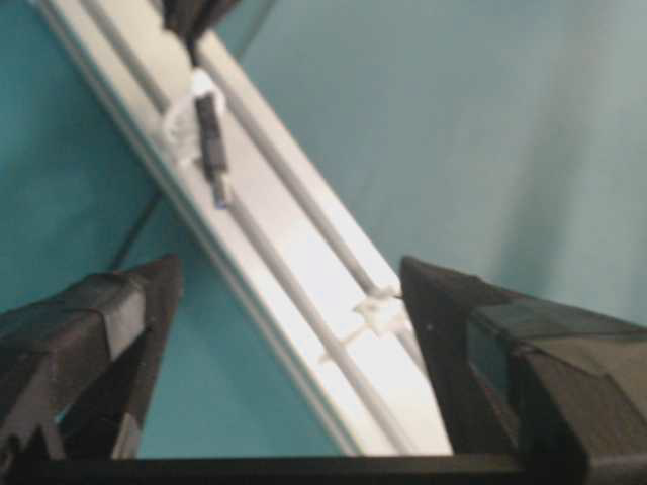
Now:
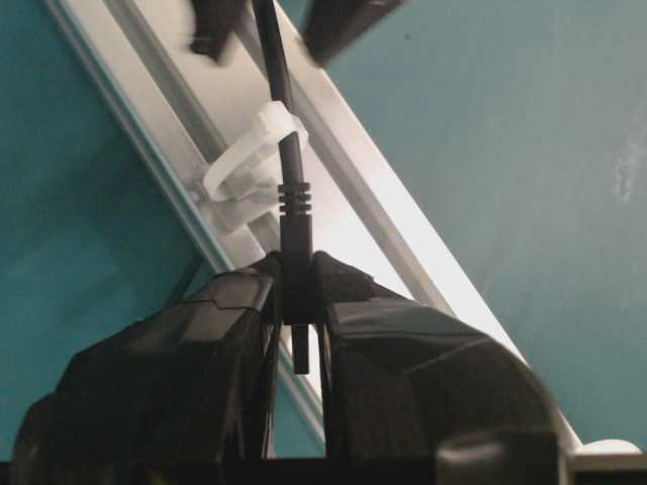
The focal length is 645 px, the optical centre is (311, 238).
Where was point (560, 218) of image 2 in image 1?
[406, 174]
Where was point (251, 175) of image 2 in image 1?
[191, 127]
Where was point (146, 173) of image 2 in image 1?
[122, 140]
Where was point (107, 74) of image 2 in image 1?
[98, 72]
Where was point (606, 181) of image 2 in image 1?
[439, 150]
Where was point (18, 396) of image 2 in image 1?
[38, 276]
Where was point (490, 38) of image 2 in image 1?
[358, 58]
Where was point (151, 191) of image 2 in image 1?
[126, 151]
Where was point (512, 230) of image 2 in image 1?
[372, 181]
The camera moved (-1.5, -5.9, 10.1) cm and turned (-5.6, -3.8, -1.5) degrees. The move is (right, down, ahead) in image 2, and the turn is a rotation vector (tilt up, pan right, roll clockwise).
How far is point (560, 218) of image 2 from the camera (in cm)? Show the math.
Same point in image 1: (406, 174)
Lens distortion: small
Without the rotation = (406, 174) rotated by (5.6, 3.8, 1.5) degrees = (454, 111)
Parallax in y = 111 - 218 = -107 px
Pixels from centre = 111 - 238 = -127 px
Depth = (focal length * move down - pixels from centre * move ahead) / parallax = (645 * (-5.9) - (-127) * 10.1) / (-107) = (-3805.5 - (-1282.7)) / (-107) = -2522.8 / (-107) = 23.6 cm
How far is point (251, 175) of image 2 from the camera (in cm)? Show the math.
Same point in image 1: (191, 127)
Lens distortion: small
Without the rotation = (191, 127) rotated by (5.6, 3.8, 1.5) degrees = (236, 60)
Parallax in y = 60 - 175 = -115 px
Pixels from centre = 60 - 238 = -178 px
Depth = (focal length * move down - pixels from centre * move ahead) / parallax = (645 * (-5.9) - (-178) * 10.1) / (-115) = (-3805.5 - (-1797.8)) / (-115) = -2007.7 / (-115) = 17.5 cm
